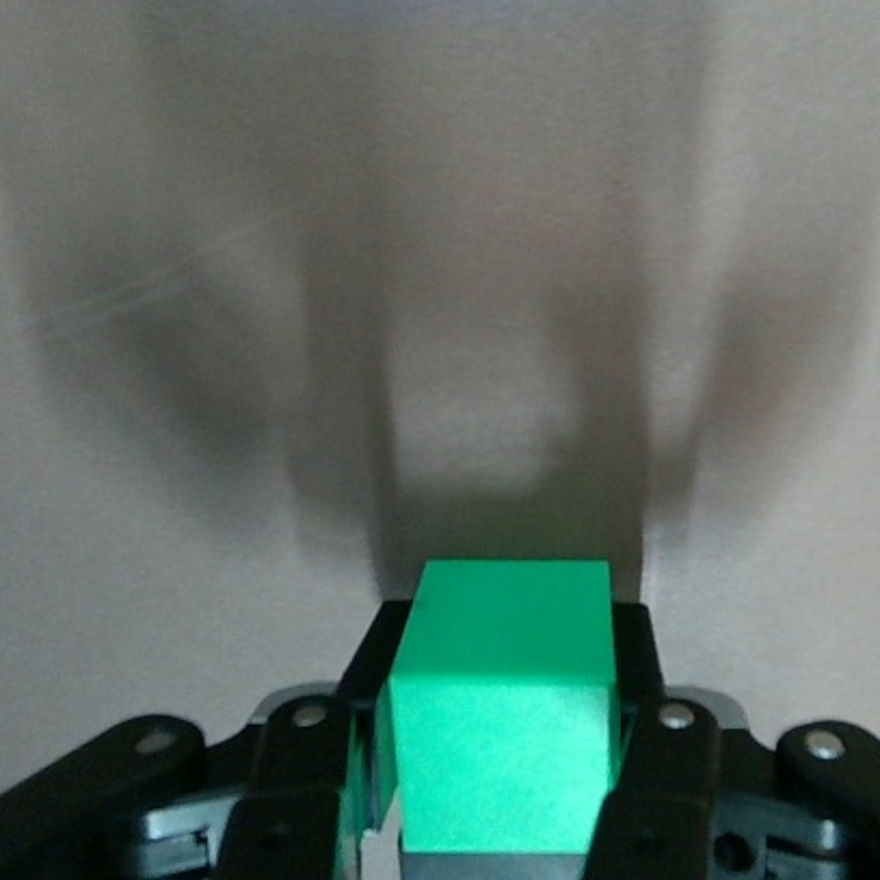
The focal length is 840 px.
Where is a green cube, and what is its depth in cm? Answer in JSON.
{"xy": [500, 712], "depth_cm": 12.8}
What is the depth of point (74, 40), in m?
0.128
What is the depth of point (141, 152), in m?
0.134
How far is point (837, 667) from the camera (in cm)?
17.2
